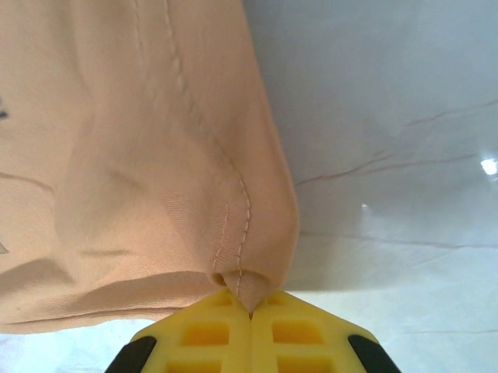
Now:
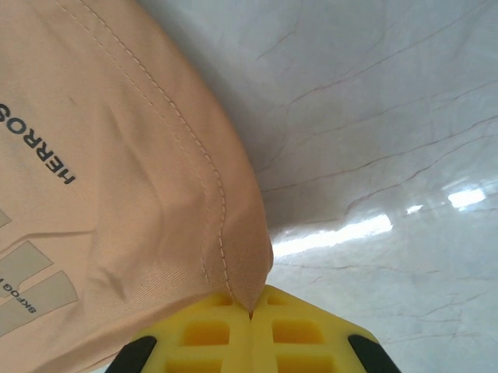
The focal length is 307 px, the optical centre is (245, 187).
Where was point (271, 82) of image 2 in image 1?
out of view
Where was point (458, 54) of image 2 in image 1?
out of view
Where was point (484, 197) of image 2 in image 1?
out of view
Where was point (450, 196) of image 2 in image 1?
out of view
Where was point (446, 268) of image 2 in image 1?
out of view
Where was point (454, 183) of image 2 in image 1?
out of view
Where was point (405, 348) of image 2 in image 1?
out of view
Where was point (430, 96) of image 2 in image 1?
out of view
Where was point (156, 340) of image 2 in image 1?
on the gripper
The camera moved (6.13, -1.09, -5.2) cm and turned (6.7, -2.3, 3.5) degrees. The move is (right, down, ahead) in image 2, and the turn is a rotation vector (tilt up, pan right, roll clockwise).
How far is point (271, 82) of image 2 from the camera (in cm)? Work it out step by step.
Same point in image 1: out of view, so can't triangulate
Depth ~ 9.0 cm
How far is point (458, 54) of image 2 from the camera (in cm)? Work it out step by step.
Same point in image 1: out of view, so can't triangulate
Depth ~ 7.6 cm
